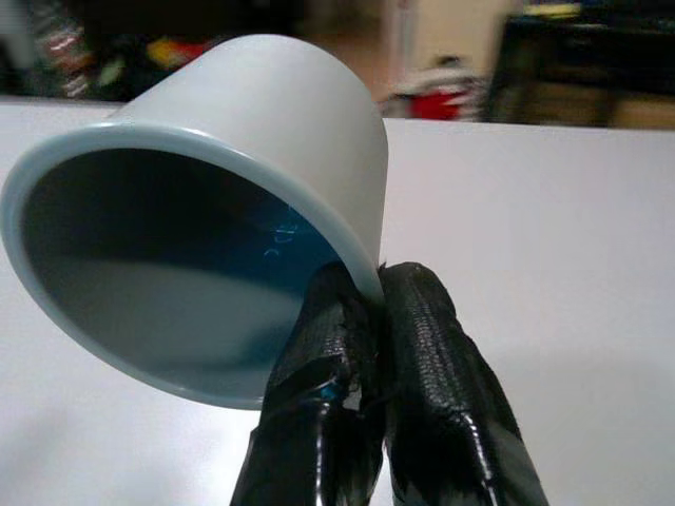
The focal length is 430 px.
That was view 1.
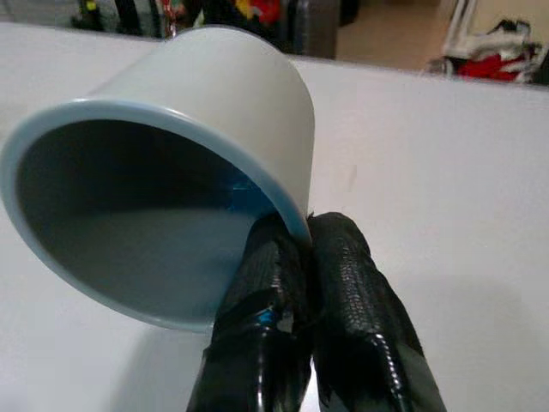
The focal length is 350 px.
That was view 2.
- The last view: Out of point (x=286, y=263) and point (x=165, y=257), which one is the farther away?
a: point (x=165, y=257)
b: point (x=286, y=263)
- a
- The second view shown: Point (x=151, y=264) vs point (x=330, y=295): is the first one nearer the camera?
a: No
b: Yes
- a
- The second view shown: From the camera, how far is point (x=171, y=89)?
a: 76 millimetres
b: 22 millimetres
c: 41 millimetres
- a
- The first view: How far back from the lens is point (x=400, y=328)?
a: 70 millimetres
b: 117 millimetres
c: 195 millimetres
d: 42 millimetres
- a
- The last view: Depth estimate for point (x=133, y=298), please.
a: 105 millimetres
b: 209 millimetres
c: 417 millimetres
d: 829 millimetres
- a
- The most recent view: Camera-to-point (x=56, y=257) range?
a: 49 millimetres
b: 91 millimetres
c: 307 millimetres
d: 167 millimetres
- b
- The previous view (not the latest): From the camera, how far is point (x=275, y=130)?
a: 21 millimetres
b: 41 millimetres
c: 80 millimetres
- c
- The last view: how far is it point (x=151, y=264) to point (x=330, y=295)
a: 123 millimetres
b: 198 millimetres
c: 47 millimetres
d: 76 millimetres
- d
